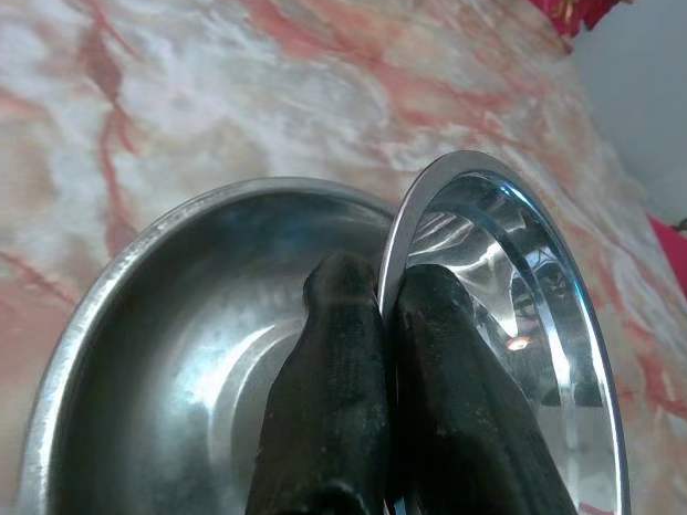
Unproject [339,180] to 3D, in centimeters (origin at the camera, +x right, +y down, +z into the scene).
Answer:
(-0.3, -4.2, 24.3)

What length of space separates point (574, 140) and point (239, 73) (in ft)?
1.355

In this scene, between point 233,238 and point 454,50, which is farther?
point 454,50

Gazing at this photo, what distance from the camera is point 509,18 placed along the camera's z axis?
61.6cm

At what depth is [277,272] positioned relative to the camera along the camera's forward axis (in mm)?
174

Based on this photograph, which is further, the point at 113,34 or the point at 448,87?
the point at 448,87

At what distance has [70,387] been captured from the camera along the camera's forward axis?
0.340ft

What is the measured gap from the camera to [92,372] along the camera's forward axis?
112mm

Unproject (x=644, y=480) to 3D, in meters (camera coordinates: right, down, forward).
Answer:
(0.180, 0.133, 0.261)

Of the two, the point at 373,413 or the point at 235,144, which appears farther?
the point at 235,144

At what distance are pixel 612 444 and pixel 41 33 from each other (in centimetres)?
29.4

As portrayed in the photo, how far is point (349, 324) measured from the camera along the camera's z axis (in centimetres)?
6.9

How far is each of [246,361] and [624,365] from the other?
0.285 m

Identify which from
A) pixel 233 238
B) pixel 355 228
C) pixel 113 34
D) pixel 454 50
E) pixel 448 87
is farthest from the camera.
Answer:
pixel 454 50

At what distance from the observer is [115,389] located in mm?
119

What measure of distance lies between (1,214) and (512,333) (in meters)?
0.195

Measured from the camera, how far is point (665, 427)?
0.991ft

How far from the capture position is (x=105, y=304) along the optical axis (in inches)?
4.62

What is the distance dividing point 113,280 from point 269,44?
20.3 cm

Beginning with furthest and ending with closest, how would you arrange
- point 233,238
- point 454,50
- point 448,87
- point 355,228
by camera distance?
1. point 454,50
2. point 448,87
3. point 355,228
4. point 233,238

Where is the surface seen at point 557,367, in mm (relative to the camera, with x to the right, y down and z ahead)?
(94, 48, 193)

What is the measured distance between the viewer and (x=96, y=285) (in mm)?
118

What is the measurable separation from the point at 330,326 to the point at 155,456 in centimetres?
9.0
